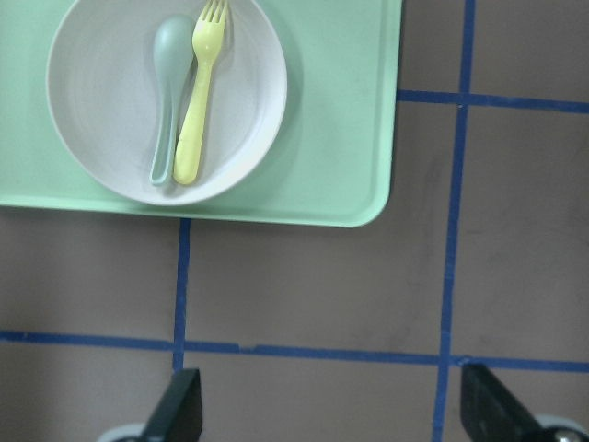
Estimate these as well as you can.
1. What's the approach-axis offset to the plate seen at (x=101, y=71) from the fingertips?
About 9.0 inches
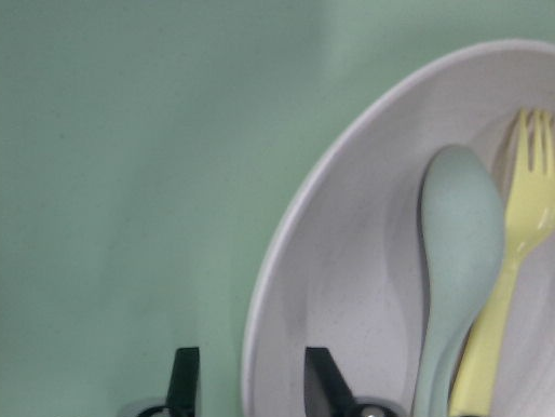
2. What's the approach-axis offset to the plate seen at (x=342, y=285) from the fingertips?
About 1.8 inches
